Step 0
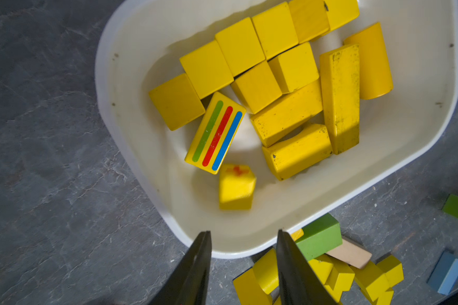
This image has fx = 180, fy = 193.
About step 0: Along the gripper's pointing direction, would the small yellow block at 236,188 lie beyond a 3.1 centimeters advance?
Yep.
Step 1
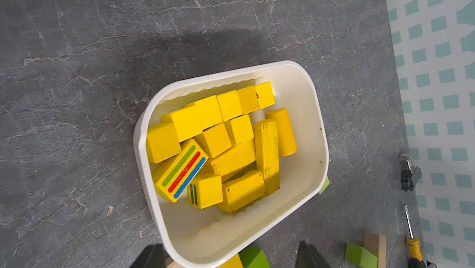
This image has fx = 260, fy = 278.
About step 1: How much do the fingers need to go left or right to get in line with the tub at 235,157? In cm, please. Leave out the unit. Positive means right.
+0.9
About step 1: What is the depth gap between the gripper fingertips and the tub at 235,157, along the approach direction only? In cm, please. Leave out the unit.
19.8
